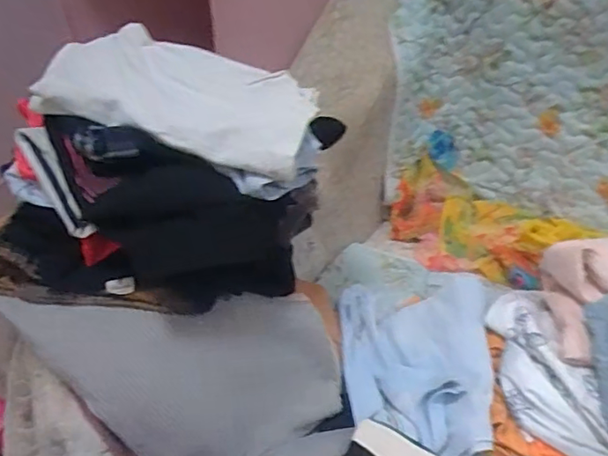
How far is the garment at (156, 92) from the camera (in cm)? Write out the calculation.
Edge pixels: (50, 61), (304, 135)
Actual size ≈ 28.2 cm
Apparent size = √((304 − 50)² + (135 − 61)²) = 265 px
Focal length ≈ 560 px
Depth = focal length × actual size ÷ apparent size = 560 × 28.2 ÷ 265 = 59.6 cm
